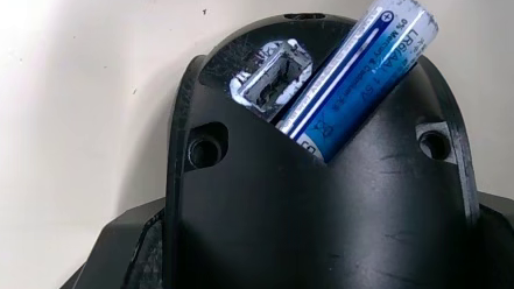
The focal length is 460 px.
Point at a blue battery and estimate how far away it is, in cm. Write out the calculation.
Position in the image: (389, 37)
Opposite edges: (303, 146), (417, 3)
Span in pixels = √((417 - 303)² + (146 - 3)²) = 183 px
Physical span ≈ 3.3 cm
Depth = focal length · physical span / span in pixels = 460 · 3.3 / 183 = 8.3 cm
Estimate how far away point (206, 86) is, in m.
0.089
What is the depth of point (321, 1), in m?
0.120
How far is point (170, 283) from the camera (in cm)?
8.0
